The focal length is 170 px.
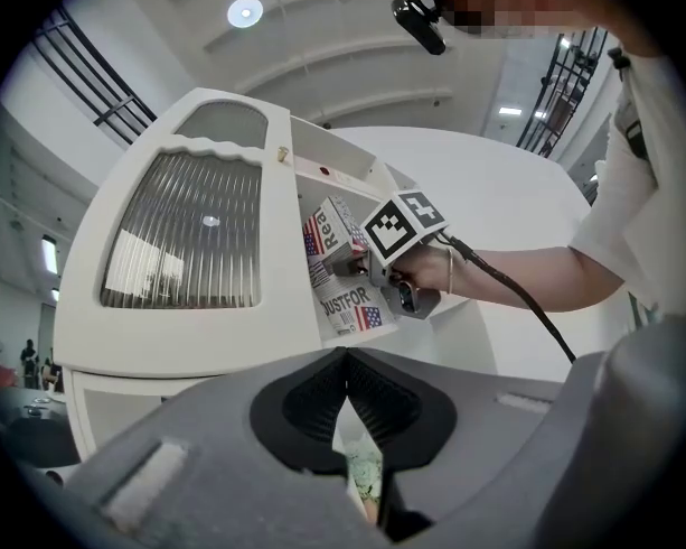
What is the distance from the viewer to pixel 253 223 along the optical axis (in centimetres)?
20.2

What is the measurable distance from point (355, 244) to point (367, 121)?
402.9 centimetres

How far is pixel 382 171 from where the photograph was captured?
60.6 centimetres

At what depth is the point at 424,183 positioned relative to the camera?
0.851m

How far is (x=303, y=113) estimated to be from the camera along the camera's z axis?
2.694 meters

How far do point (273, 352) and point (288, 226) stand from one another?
15.8cm

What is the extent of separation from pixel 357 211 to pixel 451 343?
0.699 meters

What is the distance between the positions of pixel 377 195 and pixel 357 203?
0.075 m

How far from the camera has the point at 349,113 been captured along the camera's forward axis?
3027 mm

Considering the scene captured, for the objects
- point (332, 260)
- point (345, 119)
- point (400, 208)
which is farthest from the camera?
point (345, 119)

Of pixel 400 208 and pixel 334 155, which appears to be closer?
pixel 400 208

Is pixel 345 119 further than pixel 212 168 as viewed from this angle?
Yes

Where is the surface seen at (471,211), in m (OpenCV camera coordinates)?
(0.642, -0.310, 0.690)

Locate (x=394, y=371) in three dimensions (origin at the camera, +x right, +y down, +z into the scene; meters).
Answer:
(0.026, 0.049, 0.077)

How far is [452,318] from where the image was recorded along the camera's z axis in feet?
2.185

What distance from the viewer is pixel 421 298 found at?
9.19 inches

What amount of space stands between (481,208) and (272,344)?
1.009 metres

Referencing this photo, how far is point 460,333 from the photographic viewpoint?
0.634 meters

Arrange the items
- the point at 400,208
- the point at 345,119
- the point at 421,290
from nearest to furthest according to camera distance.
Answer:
1. the point at 400,208
2. the point at 421,290
3. the point at 345,119

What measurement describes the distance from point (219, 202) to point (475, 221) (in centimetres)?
94.6

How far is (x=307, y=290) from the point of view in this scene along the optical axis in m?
0.200

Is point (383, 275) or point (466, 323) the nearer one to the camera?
point (383, 275)

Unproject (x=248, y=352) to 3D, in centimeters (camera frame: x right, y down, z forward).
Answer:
(-8.9, 7.5, 14.1)
